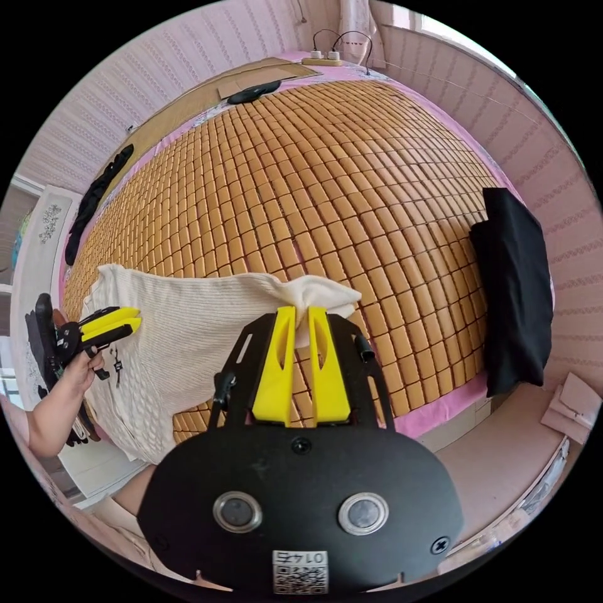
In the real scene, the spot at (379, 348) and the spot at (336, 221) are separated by 17.2 cm, point to point.
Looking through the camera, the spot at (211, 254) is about 23.8 cm away.
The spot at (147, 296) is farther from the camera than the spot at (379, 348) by 4.8 cm.
